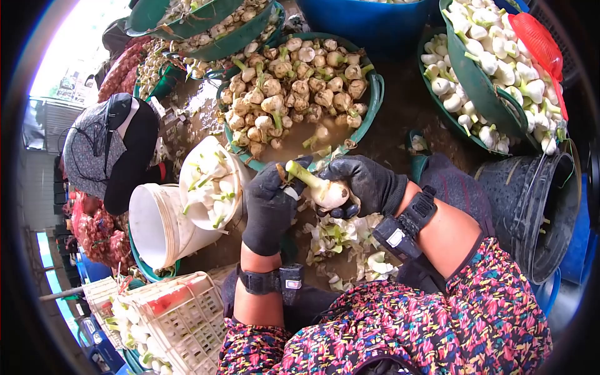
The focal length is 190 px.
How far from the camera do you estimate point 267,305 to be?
248 mm

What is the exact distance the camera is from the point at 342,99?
0.530 meters

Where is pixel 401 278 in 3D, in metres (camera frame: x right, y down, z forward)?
(0.202, 0.203, 0.356)

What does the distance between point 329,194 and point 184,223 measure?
21.73 inches

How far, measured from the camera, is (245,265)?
0.830 ft

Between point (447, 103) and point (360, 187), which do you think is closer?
point (360, 187)

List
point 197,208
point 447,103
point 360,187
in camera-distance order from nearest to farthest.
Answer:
point 360,187 → point 447,103 → point 197,208

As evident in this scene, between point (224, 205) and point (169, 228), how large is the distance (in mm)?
207

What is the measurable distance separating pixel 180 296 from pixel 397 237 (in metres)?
0.511

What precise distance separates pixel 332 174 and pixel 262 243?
13.3cm

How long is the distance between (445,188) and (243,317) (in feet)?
1.283

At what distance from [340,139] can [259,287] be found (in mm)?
464

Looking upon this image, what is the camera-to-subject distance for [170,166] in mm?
895

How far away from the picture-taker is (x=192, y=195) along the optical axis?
0.566m

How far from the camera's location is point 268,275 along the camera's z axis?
255 mm

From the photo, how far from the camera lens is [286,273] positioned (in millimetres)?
248

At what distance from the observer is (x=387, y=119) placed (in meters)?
0.666

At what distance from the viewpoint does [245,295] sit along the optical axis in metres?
0.248

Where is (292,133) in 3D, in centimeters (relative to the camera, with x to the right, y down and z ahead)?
(-5.8, -17.1, 59.8)

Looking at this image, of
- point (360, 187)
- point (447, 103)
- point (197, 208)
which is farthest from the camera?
point (197, 208)

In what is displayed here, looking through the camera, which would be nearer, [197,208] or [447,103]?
[447,103]

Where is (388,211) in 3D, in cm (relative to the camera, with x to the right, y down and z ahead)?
(10.7, 3.5, 24.8)
